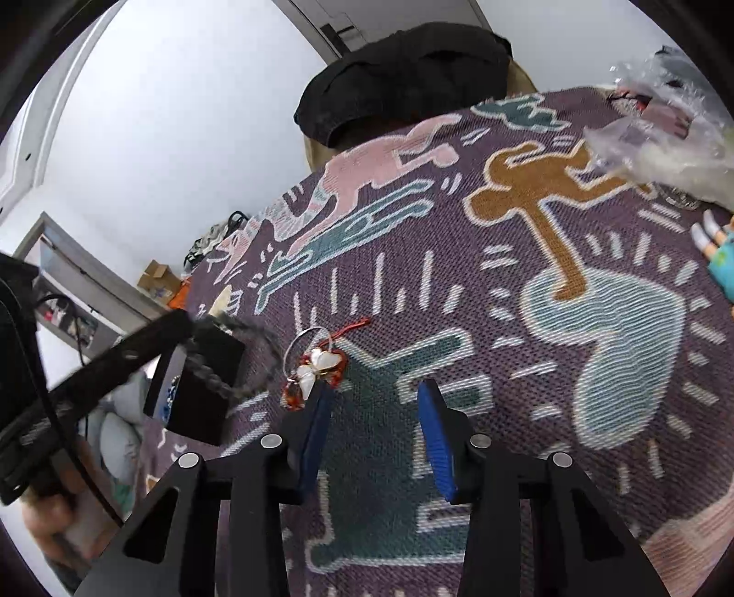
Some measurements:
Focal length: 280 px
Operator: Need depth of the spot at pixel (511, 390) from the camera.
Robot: About 133 mm from the camera.
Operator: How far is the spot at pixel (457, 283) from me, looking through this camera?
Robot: That's 187 mm.
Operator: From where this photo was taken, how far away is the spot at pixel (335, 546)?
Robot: Its depth is about 129 mm.
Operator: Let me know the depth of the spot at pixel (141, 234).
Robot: Roughly 1692 mm from the viewpoint.
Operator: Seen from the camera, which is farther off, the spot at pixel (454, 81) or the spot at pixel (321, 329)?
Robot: the spot at pixel (454, 81)
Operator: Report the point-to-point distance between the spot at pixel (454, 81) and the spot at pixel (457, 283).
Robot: Close to 455 mm.
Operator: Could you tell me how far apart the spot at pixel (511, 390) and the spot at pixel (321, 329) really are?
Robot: Roughly 155 mm.
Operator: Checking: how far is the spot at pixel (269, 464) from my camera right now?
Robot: It's roughly 71 mm from the lens.
